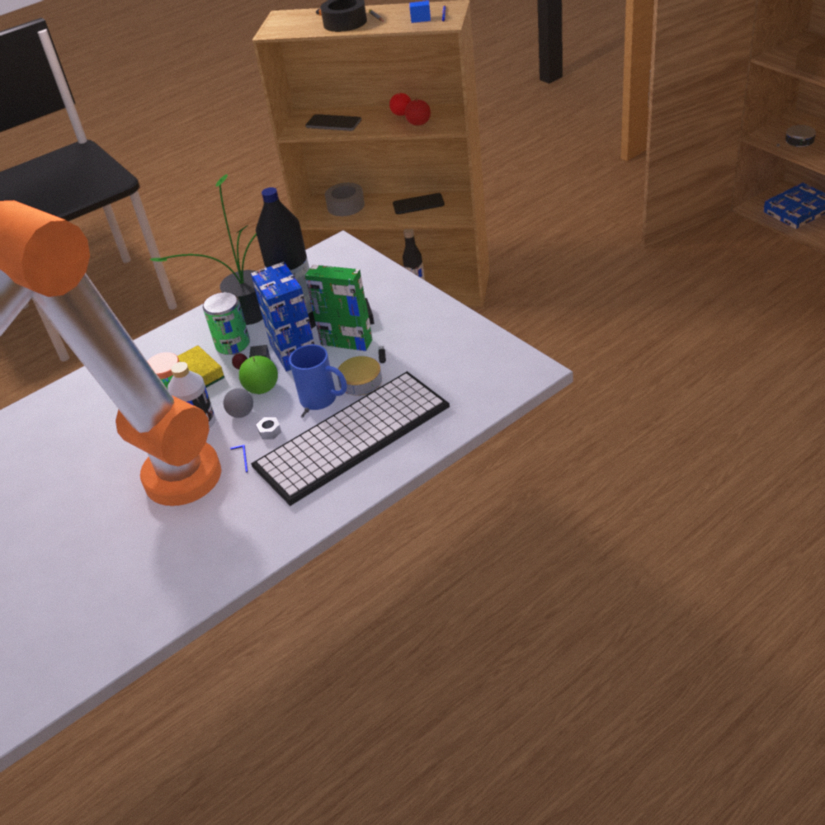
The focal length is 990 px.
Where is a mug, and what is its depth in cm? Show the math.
Pixel: (314, 377)
Edges: (310, 344), (326, 406)
Size in the image = sqrt((326 - 310)^2 + (406 - 344)^2) = 64 px
True size ≈ 12.0 cm
Depth = focal length * true size / size in the image = 990 * 12.0 / 64 = 185.6 cm
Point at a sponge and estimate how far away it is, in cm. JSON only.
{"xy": [202, 365], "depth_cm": 197.2}
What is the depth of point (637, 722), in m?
1.985
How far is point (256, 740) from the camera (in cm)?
205.2
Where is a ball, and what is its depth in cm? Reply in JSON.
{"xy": [238, 360], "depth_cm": 197.3}
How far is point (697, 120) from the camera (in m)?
2.971
